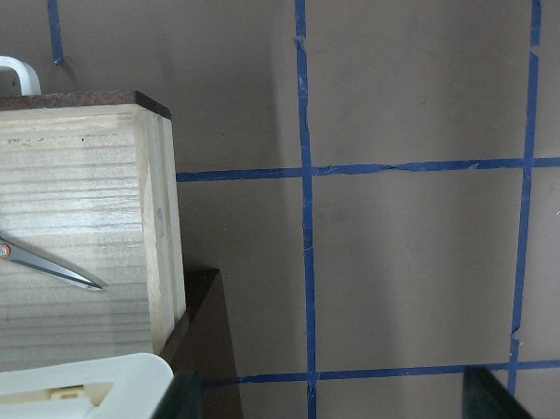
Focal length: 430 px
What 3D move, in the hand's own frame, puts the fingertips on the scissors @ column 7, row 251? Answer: Left by 242mm, up by 15mm, forward by 185mm.
